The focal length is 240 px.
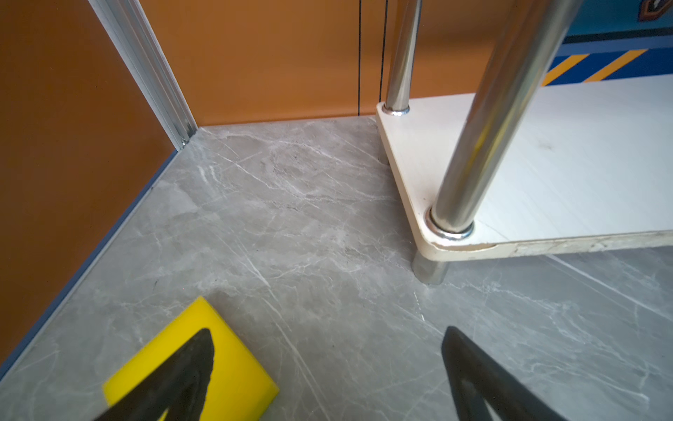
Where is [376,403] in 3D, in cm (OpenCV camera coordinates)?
(3.1, 11.7, 15.0)

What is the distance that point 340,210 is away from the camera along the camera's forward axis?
263mm

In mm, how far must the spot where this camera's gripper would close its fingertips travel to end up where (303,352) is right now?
94

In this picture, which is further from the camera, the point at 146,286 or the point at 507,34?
the point at 146,286

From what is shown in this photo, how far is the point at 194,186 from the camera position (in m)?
0.315

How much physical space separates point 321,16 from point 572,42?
0.386m

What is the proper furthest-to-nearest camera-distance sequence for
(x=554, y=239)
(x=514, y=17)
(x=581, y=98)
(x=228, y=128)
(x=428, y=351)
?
(x=228, y=128) → (x=581, y=98) → (x=428, y=351) → (x=554, y=239) → (x=514, y=17)

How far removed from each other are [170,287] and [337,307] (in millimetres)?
155

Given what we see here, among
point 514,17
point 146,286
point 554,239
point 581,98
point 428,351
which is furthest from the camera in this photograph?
point 581,98

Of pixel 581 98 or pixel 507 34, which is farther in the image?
pixel 581 98

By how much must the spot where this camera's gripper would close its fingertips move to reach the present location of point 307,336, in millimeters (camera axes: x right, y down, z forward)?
(-15, 42, 86)

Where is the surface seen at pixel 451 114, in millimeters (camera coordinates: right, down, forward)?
(132, -92, 251)

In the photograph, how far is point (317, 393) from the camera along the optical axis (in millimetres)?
156

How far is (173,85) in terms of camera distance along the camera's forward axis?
1.365ft

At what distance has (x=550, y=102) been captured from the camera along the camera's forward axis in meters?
0.251

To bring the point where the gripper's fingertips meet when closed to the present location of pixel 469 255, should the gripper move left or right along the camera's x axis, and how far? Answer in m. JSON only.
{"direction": "right", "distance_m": 0.092}

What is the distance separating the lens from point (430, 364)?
0.529ft

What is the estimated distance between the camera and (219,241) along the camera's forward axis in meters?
0.249

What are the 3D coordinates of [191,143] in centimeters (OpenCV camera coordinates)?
(-22.7, -9.7, 39.1)

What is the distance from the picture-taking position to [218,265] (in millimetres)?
229

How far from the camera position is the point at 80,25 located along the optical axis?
0.290 metres

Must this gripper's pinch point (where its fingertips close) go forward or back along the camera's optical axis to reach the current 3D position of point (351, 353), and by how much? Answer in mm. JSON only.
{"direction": "forward", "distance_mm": 76}

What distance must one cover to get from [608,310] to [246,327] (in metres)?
0.274

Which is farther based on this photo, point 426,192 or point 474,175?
point 426,192

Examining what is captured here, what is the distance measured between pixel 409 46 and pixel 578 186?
0.564 feet

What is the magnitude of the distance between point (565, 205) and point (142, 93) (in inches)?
20.68

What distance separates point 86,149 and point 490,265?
444mm
